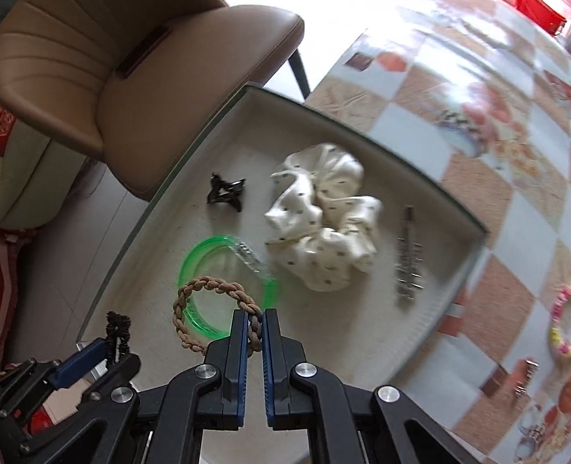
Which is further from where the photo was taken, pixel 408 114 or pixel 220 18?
pixel 220 18

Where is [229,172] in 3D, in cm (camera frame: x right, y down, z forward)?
(-4.5, -4.9, 21.5)

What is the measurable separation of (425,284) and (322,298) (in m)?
0.074

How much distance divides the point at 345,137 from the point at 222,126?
3.79 inches

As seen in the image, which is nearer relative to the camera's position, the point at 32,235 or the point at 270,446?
the point at 270,446

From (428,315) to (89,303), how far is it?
4.032 ft

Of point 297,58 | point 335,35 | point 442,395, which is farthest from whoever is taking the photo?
point 335,35

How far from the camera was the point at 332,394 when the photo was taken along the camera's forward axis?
0.063 m

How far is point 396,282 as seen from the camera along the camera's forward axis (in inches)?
6.71

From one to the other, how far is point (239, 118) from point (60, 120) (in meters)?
0.442

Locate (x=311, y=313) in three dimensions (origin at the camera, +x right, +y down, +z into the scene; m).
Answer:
(0.018, 0.055, 0.178)

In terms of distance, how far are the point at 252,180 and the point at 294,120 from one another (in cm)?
5.7

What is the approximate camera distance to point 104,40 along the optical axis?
445 mm

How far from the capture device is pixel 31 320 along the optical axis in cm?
102.8

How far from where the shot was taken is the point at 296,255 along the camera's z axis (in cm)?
15.8

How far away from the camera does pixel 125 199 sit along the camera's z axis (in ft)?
3.114

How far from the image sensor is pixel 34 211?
2.688 ft

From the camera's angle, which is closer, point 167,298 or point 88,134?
point 167,298

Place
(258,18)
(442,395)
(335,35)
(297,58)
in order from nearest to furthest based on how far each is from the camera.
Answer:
1. (442,395)
2. (258,18)
3. (297,58)
4. (335,35)

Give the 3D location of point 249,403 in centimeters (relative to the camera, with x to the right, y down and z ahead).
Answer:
(-2.4, 12.9, 17.3)

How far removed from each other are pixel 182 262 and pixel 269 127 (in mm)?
132

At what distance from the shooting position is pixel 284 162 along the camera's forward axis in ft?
0.670

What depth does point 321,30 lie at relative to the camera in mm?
909
